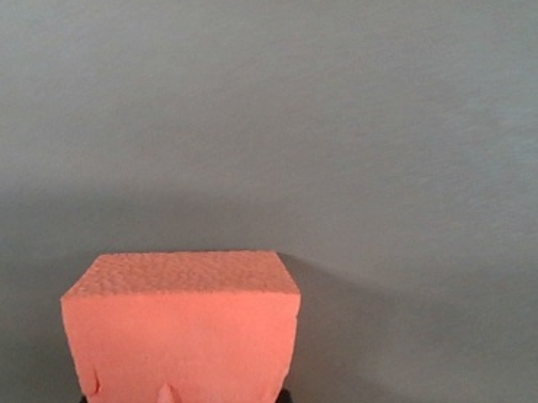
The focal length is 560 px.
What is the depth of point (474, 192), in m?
0.17
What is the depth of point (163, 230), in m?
0.18
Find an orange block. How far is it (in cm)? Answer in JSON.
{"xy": [181, 336], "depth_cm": 13.6}
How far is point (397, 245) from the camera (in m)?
0.17
